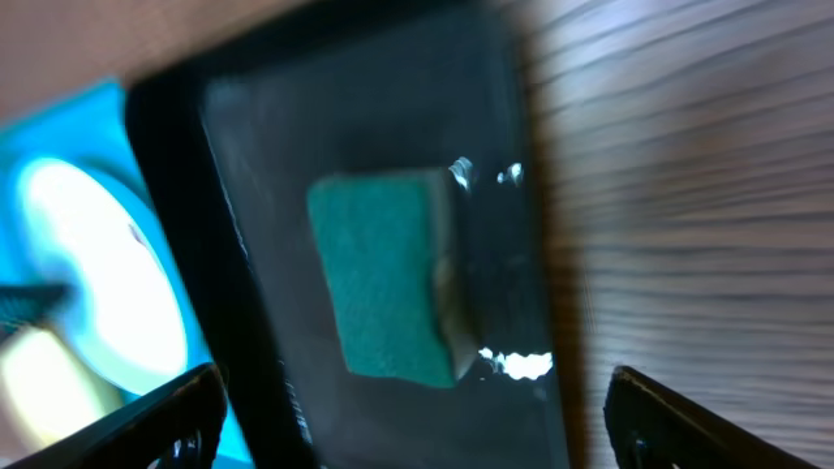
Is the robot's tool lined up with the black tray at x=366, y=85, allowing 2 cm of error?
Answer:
No.
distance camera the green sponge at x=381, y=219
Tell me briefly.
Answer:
Maybe 16.1 cm.
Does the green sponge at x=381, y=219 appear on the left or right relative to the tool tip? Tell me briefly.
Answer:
Left, judging by the image.
